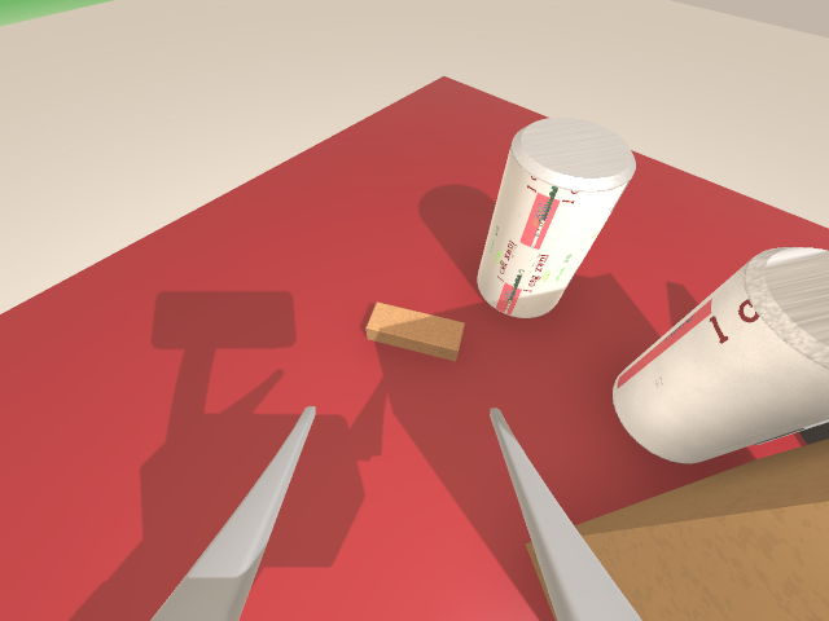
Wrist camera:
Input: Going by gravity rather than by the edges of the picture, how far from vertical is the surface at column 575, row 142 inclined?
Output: 90°.
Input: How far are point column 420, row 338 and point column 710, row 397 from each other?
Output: 15.5cm.
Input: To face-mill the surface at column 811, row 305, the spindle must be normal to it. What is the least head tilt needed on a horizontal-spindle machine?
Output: 90°.
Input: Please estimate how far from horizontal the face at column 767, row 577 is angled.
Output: 90°.
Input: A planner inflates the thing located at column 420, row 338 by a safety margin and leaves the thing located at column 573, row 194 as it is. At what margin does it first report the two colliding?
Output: 3.3cm.
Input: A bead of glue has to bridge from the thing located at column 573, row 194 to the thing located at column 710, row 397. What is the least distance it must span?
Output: 6.3cm.
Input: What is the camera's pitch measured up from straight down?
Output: 35°.
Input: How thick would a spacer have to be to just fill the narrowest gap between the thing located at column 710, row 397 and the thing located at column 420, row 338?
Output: 10.4cm.
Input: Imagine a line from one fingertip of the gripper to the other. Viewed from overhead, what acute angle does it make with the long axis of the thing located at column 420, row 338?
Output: 15°.
